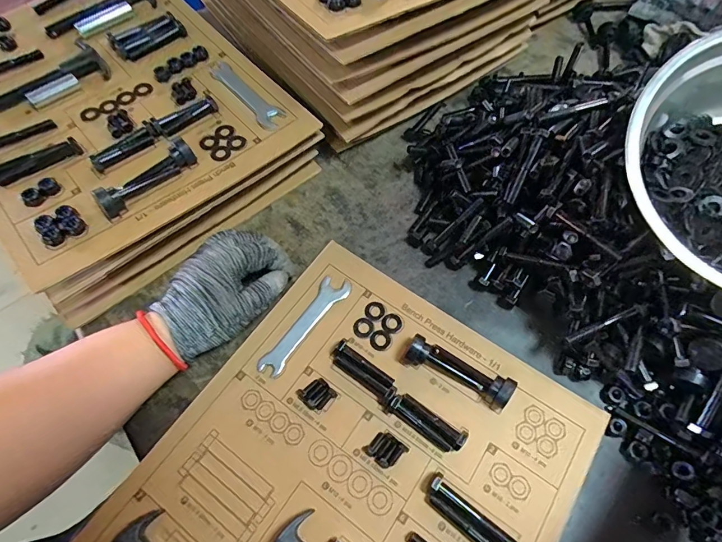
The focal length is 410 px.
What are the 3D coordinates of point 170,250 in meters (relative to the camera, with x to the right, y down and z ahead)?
(-0.193, -0.021, 0.415)

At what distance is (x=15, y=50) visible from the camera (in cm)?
46.3

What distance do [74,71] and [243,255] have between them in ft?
0.95

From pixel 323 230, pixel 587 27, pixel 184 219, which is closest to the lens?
pixel 184 219

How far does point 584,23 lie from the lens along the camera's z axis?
0.60 m

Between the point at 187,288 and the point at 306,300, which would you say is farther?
the point at 306,300

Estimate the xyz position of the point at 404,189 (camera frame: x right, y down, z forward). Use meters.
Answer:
(0.050, -0.093, 0.470)

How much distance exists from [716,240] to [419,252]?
0.796 ft

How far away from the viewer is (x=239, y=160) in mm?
414

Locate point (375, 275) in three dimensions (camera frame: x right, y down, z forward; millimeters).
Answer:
(15, 4, 418)

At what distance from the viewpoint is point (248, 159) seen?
0.41m

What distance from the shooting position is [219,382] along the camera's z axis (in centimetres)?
36.5

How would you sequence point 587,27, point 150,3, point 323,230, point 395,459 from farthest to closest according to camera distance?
point 587,27
point 150,3
point 323,230
point 395,459

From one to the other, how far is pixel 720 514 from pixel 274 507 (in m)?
0.34

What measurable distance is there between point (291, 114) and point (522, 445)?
38.5 cm

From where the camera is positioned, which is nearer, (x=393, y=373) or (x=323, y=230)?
(x=393, y=373)

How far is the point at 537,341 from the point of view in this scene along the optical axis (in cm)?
39.1

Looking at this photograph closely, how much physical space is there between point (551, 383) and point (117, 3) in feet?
2.06

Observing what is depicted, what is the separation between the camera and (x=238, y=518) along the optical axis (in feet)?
1.05

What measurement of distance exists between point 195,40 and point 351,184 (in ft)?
0.81

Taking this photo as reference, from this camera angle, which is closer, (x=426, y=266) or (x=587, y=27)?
(x=426, y=266)

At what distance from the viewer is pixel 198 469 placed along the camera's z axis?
1.100 feet

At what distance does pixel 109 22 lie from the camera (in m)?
0.47
